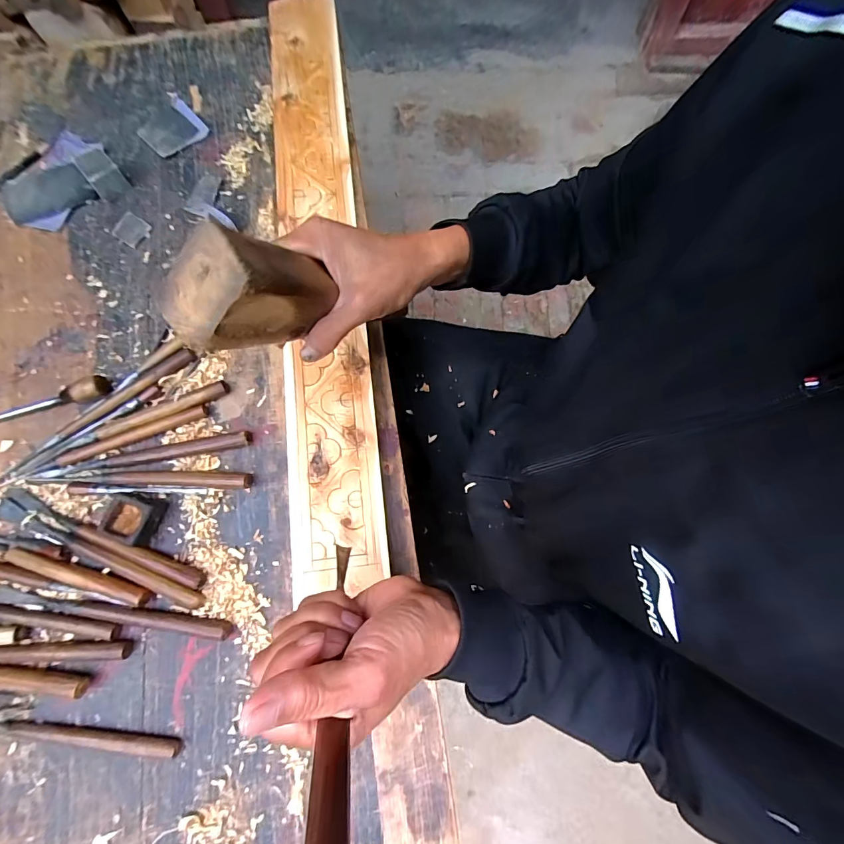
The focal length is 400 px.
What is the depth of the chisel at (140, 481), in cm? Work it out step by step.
Opposite edges: (28, 480), (253, 480)
True size ≈ 25.3 cm
Apparent size = 253 - 28 = 225 px
Depth = focal length * true size / apparent size = 400 * 25.3 / 225 = 45.0 cm
